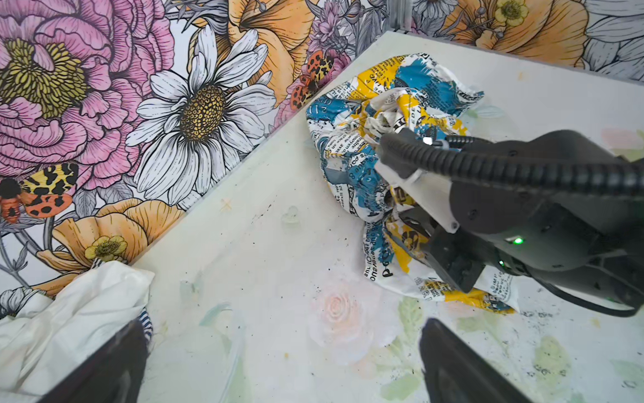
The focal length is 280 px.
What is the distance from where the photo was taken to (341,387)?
0.36m

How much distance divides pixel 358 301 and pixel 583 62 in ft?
2.04

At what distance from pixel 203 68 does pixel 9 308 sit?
0.48m

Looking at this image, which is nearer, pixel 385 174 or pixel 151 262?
pixel 385 174

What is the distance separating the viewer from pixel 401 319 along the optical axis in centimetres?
38.3

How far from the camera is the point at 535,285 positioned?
0.38 metres

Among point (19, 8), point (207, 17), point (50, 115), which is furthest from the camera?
point (207, 17)

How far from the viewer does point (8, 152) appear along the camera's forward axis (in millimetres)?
305

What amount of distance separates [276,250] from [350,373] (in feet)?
0.62

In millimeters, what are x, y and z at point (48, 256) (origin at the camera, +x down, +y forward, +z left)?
(83, 401, 437)

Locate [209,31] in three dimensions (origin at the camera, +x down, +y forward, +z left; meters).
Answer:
(-0.256, 0.414, 0.182)

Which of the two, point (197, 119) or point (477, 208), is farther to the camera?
point (197, 119)

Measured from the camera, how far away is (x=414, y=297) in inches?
15.51

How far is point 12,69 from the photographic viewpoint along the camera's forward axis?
272 mm

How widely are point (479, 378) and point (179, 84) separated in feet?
1.60

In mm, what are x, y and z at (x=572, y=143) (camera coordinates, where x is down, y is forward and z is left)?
(-27, 152, -120)

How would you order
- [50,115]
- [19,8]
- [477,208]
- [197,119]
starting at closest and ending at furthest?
1. [477,208]
2. [19,8]
3. [50,115]
4. [197,119]

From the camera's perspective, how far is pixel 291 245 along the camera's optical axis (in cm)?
46.0

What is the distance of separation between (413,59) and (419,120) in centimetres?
16.2

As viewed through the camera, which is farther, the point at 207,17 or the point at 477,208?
the point at 207,17

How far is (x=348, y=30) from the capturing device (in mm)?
649

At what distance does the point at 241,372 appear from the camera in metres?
0.38

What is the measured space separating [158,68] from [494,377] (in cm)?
48.2
